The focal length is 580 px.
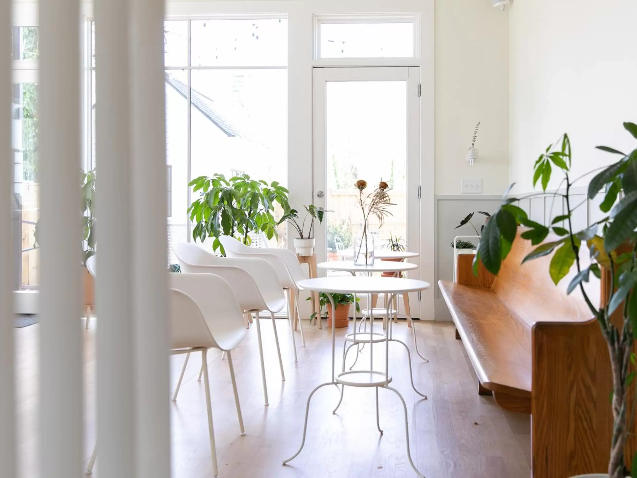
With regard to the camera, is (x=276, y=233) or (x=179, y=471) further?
(x=276, y=233)

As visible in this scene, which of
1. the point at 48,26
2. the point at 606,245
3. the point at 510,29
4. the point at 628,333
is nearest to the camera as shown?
the point at 48,26

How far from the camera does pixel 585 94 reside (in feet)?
9.99

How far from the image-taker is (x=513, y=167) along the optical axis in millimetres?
4981

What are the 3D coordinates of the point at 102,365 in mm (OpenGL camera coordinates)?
(-283, -166, -765)

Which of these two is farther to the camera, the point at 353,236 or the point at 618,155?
the point at 353,236

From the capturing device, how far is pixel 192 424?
8.42 ft

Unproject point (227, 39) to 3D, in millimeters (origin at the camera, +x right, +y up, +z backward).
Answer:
(-869, 1900, -5517)

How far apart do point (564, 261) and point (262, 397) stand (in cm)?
206

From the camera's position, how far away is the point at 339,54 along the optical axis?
5357 millimetres

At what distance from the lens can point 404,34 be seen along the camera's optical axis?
532cm

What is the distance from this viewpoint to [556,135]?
3.62 meters

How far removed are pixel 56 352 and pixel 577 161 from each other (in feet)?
10.2

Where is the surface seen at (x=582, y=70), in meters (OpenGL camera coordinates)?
(1.42, 0.90, -3.08)

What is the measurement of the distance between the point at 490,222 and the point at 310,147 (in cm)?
431

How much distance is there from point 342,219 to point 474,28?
6.86ft

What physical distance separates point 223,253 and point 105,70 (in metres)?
4.19

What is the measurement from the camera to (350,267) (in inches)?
124

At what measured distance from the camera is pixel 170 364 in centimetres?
83

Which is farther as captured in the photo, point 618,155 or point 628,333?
point 618,155

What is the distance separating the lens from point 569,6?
3.34 metres

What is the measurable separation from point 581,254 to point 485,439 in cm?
86

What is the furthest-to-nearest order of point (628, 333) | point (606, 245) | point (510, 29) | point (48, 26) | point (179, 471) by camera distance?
point (510, 29), point (179, 471), point (628, 333), point (606, 245), point (48, 26)
